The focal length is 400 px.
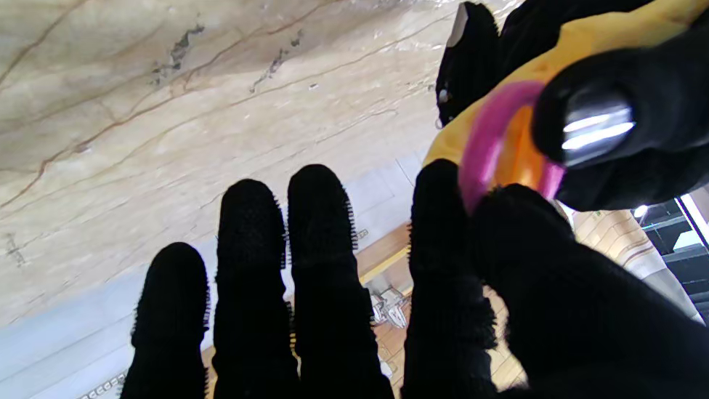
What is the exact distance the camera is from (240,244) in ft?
0.324

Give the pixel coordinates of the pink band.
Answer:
[489, 142]

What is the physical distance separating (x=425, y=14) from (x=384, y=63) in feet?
0.141

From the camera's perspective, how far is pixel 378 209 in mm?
640

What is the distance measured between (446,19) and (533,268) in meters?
0.222

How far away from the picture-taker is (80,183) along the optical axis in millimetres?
190

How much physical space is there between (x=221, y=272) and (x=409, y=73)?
0.828 ft

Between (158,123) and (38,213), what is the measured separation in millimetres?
83

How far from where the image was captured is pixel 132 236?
0.995 feet

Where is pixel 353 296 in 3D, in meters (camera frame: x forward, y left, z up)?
(0.101, 0.000, -0.025)

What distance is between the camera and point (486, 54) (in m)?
0.133

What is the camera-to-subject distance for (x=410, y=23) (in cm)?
23.3

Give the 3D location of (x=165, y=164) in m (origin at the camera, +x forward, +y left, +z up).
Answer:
(0.224, 0.108, 0.020)

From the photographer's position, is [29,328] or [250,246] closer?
[250,246]

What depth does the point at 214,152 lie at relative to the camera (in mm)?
247

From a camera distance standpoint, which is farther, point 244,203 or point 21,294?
point 21,294

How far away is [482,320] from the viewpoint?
0.105 metres

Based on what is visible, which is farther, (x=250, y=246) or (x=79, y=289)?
(x=79, y=289)
